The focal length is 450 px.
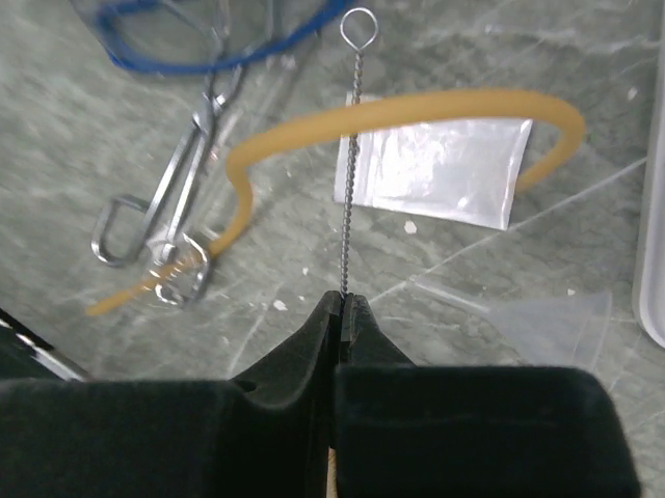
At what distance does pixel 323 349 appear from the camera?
9.4 cm

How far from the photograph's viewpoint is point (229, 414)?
3.5 cm

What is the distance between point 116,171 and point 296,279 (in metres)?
0.128

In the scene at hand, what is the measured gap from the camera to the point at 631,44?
0.208m

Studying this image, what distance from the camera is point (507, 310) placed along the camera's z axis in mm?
255

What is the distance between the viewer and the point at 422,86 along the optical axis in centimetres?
23.4

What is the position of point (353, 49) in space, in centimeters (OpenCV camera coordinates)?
(1.1, -10.5, 23.6)

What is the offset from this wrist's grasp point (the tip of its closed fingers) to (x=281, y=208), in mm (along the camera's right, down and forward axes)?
(-35, -42, 118)

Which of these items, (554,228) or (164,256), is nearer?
(554,228)

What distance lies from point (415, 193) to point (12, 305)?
0.288m

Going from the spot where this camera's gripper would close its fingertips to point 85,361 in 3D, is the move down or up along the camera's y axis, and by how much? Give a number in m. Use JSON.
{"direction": "down", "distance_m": 0.061}

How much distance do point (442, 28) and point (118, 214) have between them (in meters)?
0.220

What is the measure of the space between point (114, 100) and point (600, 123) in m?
0.271

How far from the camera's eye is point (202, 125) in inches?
10.43

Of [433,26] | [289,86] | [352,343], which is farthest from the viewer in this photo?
[289,86]

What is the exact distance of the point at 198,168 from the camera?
0.272 metres

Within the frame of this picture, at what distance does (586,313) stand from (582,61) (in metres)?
0.136

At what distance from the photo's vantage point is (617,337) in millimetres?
245

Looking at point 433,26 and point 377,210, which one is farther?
point 377,210

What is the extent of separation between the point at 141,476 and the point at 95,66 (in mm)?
296

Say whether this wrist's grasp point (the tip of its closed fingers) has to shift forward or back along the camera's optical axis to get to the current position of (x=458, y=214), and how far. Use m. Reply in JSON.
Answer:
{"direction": "forward", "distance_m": 0.093}

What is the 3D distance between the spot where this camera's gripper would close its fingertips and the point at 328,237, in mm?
120

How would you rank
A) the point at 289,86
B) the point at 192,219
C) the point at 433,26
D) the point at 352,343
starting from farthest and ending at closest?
the point at 192,219
the point at 289,86
the point at 433,26
the point at 352,343

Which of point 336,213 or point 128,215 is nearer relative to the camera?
point 336,213

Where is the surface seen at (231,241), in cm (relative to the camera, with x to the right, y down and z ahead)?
(-6.1, -0.5, 27.9)

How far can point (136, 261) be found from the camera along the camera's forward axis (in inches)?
11.72

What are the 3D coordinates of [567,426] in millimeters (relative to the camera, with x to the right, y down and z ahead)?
(16, 12, 30)
